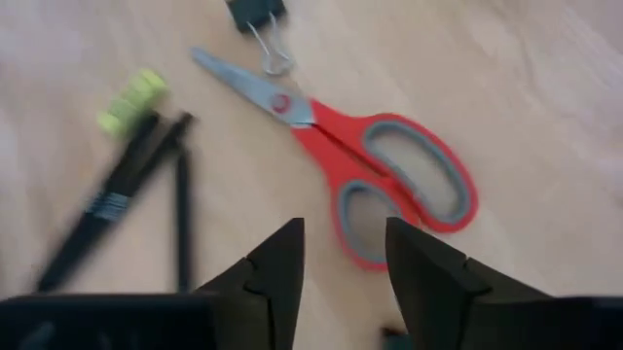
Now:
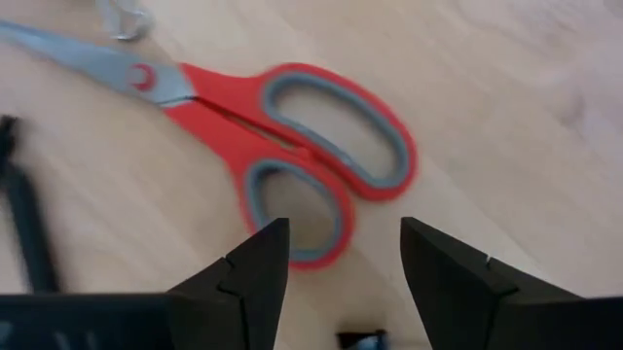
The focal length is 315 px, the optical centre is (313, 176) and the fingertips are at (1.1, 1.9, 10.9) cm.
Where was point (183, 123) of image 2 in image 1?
[302, 142]
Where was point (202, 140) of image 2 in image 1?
[314, 157]
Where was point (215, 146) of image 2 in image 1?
[322, 163]
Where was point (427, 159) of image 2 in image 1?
[486, 209]
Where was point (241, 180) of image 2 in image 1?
[336, 192]
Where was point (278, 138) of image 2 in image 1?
[370, 167]
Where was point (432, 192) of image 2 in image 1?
[485, 235]
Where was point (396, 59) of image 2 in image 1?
[476, 124]
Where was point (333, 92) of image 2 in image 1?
[418, 140]
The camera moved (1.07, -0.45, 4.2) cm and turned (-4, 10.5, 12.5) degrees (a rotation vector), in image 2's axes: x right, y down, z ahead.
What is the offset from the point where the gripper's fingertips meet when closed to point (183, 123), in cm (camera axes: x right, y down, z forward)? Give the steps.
Match in image 1: (302, 142)
Lens distortion: small
Without the rotation = (302, 142) rotated by (4, -10.5, -12.5) degrees = (233, 128)
Parallax in x = 233 - 183 = 50 px
Pixels from centre = 233 - 313 = -80 px
Depth = (focal length * move right - pixels from centre * move ahead) / parallax = (315 * 1.07 - (-80) * 4.2) / 50 = (337.05 - (-336)) / 50 = 673.05 / 50 = 13.5 cm
Right of the camera = (x - centre x) * depth / focal length = (183 - 313) * 13.5 / 315 = -5.6 cm
Down from the camera = (y - centre y) * depth / focal length = (123 - 176) * 13.5 / 315 = -2.3 cm
Offset = (right, down, depth) - fingertips = (-5.6, -2.3, 13.5) - (1.1, 1.9, 10.9) = (-6.7, -4.2, 2.6) cm
Would closing now pinch that exact spot? no
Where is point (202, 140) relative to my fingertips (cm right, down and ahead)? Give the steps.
Match in image 1: (314, 157)
Lens distortion: small
Without the rotation = (314, 157) rotated by (4, -10.5, -12.5) degrees = (249, 141)
Parallax in x = 249 - 202 = 47 px
Pixels from centre = 249 - 313 = -64 px
Depth = (focal length * move right - pixels from centre * move ahead) / parallax = (315 * 1.07 - (-64) * 4.2) / 47 = (337.05 - (-268.8)) / 47 = 605.85 / 47 = 12.9 cm
Right of the camera = (x - centre x) * depth / focal length = (202 - 313) * 12.9 / 315 = -4.5 cm
Down from the camera = (y - centre y) * depth / focal length = (140 - 176) * 12.9 / 315 = -1.5 cm
Offset = (right, down, depth) - fingertips = (-4.5, -1.5, 12.9) - (1.1, 1.9, 10.9) = (-5.6, -3.4, 2.0) cm
Would closing now pinch that exact spot? no
